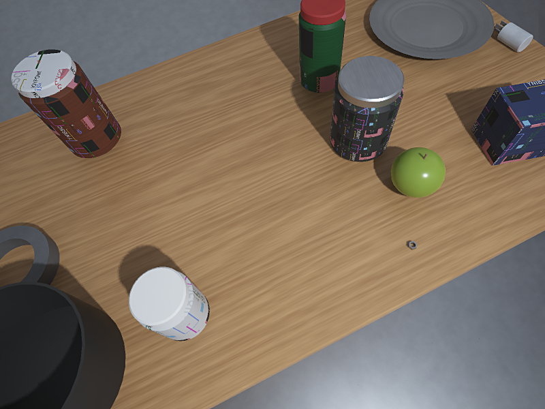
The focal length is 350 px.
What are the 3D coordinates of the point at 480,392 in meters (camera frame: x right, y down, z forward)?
(0.680, 0.616, 1.155)

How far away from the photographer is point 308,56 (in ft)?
1.798

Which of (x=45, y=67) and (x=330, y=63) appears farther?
(x=330, y=63)

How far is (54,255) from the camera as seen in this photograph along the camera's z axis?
48.8cm

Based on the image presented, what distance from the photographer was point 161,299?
0.358 m

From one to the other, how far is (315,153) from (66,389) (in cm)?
44.9

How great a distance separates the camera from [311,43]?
0.525 meters

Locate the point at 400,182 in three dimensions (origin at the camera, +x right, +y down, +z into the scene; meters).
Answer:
(0.169, -0.029, 0.469)

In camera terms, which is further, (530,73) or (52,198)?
(530,73)

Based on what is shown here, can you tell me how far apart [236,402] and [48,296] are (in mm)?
969

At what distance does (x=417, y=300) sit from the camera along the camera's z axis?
4.298 ft

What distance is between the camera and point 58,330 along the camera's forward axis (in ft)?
1.466

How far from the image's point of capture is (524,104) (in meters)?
0.456

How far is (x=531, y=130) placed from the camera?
45.0 centimetres

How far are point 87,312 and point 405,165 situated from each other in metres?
0.417

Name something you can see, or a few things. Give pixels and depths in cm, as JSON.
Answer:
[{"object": "jar", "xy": [67, 102], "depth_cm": 48.1}, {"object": "charger", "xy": [513, 36], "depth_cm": 60.5}]

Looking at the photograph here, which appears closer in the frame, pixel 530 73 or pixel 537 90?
pixel 537 90

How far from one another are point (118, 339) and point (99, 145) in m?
0.303
